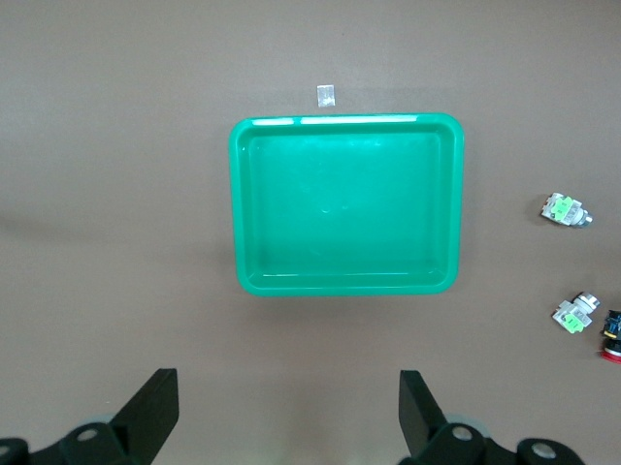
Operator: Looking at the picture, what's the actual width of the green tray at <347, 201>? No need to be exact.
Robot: 33 centimetres
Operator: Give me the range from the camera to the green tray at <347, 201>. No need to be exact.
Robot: 58 centimetres
